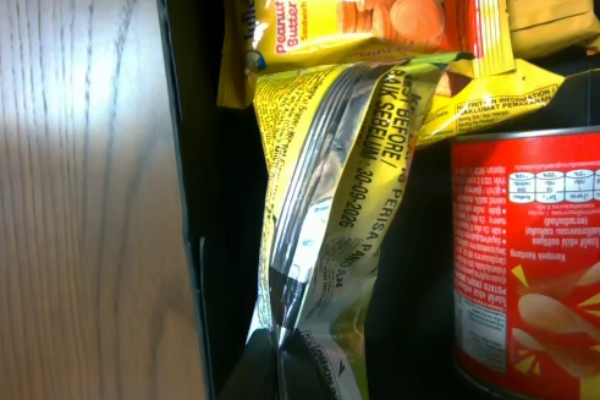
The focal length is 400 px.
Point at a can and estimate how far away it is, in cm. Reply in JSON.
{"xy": [555, 185], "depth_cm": 13.1}
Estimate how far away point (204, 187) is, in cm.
14.8
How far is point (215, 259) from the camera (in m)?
0.155
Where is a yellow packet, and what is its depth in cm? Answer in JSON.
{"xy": [291, 32], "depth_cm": 16.2}
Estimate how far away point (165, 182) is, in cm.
21.4
